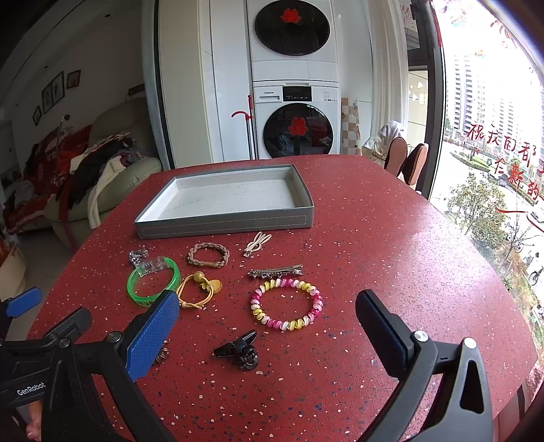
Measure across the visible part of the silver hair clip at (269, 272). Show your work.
True span ~ 6.1 cm
Edge pixels: (249, 275), (301, 269)
Span in pixels = sqrt((301 - 249)**2 + (275 - 269)**2) = 52 px
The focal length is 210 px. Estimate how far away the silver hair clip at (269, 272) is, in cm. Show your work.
Depth = focal length * true span / span in pixels = 210 * 6.1 / 52 = 24.6 cm
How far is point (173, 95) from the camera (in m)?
0.946
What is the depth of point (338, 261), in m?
0.254
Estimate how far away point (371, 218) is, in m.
0.328
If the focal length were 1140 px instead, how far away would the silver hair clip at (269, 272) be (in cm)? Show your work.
Depth = focal length * true span / span in pixels = 1140 * 6.1 / 52 = 133.7 cm
